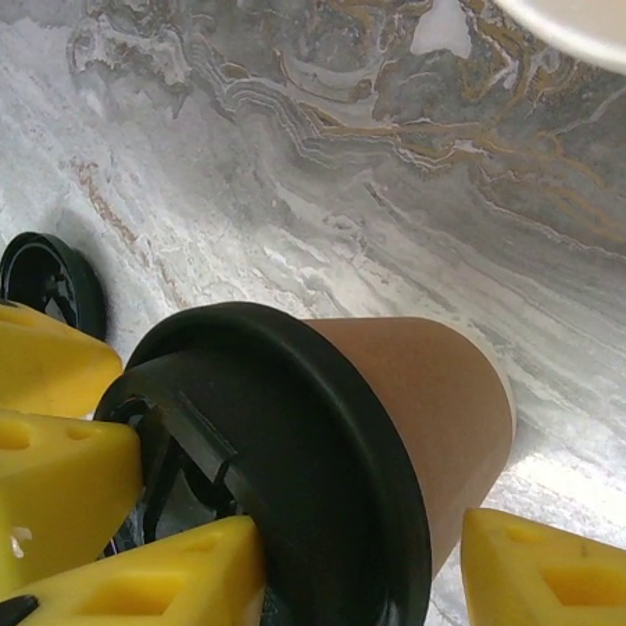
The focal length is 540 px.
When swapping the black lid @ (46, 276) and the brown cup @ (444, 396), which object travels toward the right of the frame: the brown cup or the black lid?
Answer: the black lid
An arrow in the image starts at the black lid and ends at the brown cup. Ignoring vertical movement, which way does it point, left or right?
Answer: right
